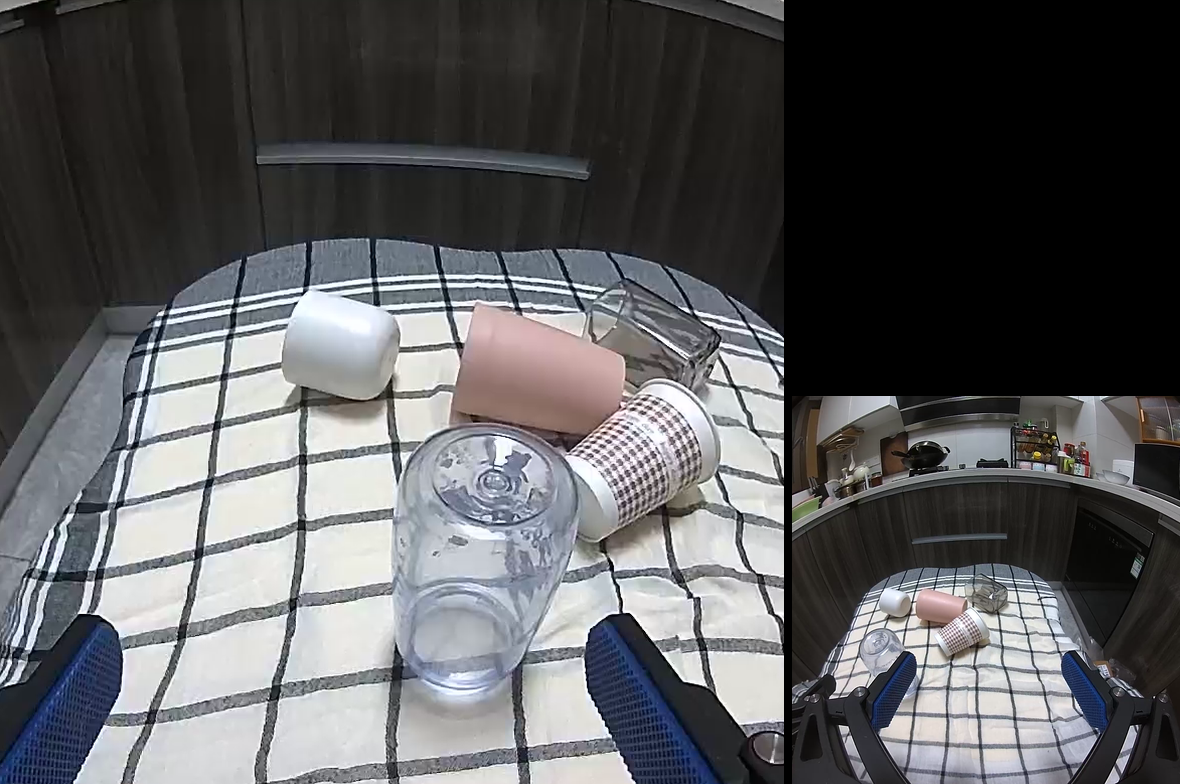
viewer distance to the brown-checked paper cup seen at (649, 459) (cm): 32.2
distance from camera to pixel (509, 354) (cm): 37.6
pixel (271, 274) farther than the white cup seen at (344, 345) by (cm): 17.3
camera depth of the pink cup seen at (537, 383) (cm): 37.6
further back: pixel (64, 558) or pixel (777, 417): pixel (777, 417)
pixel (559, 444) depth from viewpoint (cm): 40.2
